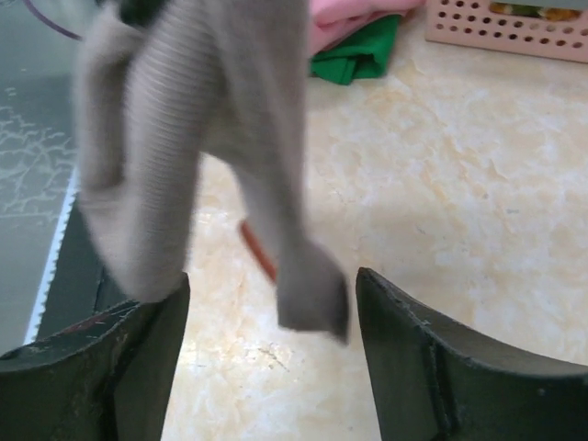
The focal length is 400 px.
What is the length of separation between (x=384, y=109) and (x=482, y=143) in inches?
4.07

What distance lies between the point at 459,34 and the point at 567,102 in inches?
5.07

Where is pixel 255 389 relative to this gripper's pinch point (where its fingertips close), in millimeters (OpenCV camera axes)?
(-23, 117, 175)

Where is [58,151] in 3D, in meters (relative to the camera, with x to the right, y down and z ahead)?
(-0.277, -0.082, 0.458)

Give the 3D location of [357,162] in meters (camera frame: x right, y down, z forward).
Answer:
(0.064, -0.059, 0.402)

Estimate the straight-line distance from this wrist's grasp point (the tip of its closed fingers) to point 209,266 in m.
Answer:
0.240

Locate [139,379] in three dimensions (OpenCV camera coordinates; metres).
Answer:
(-0.037, 0.038, 0.094)

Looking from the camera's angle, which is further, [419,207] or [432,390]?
[419,207]

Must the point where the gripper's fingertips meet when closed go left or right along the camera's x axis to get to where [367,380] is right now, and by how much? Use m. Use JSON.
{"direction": "right", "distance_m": 0.066}

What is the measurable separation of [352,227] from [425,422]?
0.970 feet

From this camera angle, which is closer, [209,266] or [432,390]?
[432,390]

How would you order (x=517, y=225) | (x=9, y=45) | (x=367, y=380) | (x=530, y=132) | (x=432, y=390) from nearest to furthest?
(x=432, y=390), (x=367, y=380), (x=517, y=225), (x=530, y=132), (x=9, y=45)

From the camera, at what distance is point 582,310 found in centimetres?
31.5

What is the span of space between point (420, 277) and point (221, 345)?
0.595 ft

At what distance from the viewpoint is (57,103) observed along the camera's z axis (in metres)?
0.492

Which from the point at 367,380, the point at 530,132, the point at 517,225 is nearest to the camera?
the point at 367,380

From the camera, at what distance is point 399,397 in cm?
9.9

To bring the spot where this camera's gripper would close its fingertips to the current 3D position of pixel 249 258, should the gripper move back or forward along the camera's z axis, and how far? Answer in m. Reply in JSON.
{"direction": "forward", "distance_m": 0.225}

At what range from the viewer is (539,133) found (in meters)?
0.388

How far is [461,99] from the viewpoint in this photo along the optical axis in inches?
16.41

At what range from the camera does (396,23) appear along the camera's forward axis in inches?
17.75

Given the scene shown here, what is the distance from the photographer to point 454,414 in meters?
0.068

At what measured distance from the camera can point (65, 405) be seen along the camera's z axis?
0.061 meters

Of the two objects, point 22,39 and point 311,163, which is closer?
point 311,163

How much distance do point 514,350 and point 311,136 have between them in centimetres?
36.2

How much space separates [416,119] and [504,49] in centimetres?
12.8

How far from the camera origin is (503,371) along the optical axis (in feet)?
0.193
